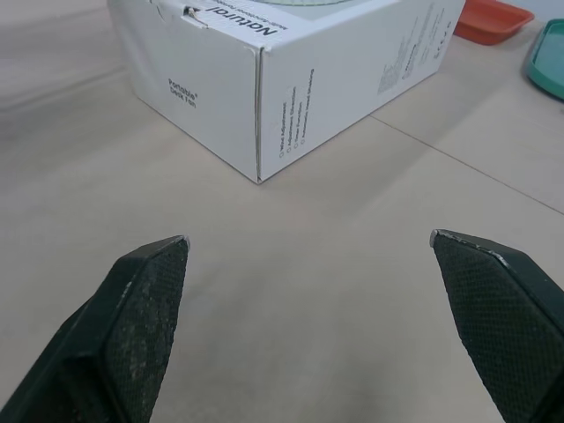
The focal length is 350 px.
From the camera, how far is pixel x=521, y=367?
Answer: 6 centimetres.
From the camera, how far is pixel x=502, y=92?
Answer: 34 centimetres.
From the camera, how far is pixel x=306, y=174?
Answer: 23 centimetres.
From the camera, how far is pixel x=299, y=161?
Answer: 24 centimetres.
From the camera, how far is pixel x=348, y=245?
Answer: 19 centimetres.
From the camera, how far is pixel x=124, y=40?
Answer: 25 centimetres.
